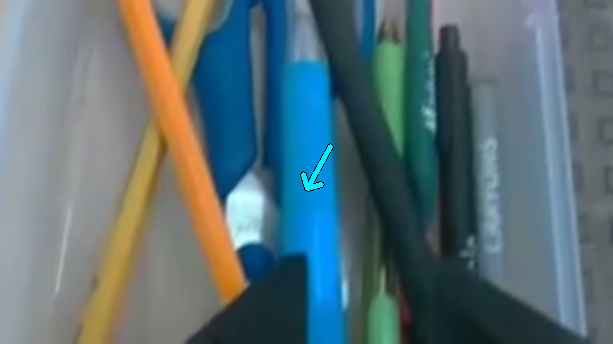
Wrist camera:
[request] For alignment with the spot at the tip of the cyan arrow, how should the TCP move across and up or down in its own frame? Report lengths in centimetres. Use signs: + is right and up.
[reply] [-1.1, 0.1]
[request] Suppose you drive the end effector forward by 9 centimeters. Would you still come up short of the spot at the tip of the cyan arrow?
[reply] Nope
